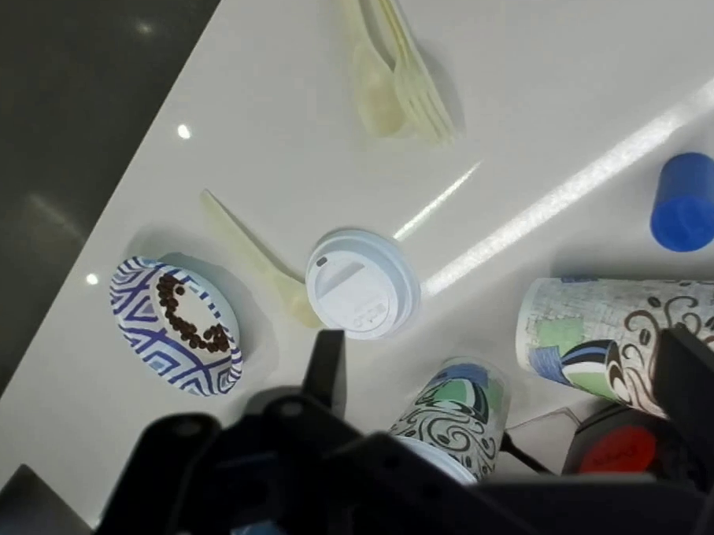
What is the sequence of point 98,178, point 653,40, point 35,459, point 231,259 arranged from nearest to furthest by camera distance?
point 653,40, point 231,259, point 35,459, point 98,178

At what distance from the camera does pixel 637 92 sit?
0.298 m

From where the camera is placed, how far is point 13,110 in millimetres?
1927

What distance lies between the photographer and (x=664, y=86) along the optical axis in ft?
0.953

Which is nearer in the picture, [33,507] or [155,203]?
[155,203]

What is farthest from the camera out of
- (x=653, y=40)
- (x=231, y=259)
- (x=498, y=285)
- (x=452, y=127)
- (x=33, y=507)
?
(x=33, y=507)

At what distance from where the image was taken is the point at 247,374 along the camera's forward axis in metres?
0.588

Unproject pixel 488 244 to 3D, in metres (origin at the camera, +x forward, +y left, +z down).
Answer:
(0.384, -0.089, -0.016)

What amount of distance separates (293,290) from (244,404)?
0.193 metres

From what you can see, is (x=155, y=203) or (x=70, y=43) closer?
(x=155, y=203)

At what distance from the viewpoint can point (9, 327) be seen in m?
2.729

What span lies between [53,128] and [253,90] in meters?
1.690

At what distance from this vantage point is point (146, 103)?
5.171 ft

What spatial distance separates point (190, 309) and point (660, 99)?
44.8cm

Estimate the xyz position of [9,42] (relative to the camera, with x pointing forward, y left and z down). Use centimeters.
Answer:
(179.9, 102.6, -66.7)

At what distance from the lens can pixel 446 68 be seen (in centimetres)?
34.0

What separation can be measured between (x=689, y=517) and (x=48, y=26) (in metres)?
1.973

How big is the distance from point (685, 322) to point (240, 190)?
332 millimetres

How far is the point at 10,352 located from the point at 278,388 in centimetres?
277.7

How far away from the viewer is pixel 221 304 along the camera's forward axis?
51.7cm

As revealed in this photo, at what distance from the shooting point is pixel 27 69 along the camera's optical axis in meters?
1.808

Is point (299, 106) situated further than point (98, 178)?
No

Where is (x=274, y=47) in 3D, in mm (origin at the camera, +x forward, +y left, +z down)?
(389, 54, -146)
